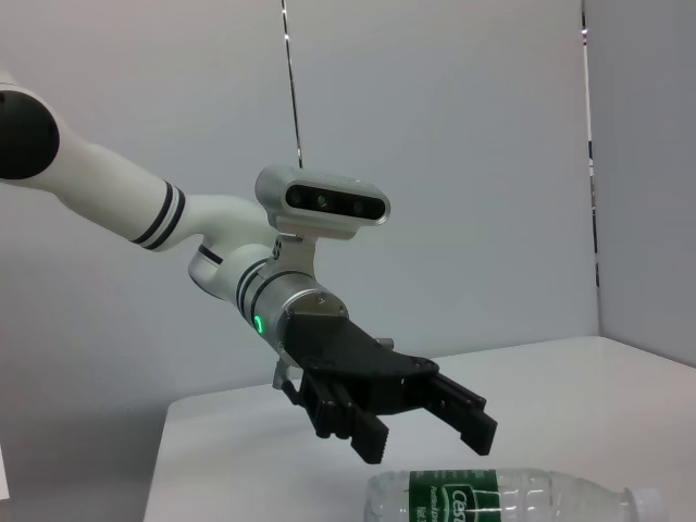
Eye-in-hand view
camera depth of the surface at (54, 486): 820mm.
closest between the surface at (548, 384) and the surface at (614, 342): The surface at (548, 384).
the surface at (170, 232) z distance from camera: 521mm.
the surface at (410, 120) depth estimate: 860mm.
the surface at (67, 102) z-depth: 771mm.
